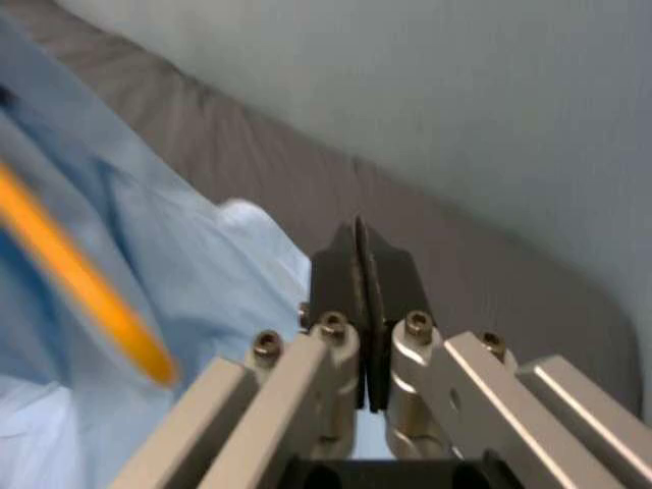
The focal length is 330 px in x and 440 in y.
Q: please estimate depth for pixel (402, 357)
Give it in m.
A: 0.087 m
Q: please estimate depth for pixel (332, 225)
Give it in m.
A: 0.515 m
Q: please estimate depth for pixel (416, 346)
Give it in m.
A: 0.087 m
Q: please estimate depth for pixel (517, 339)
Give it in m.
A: 0.407 m
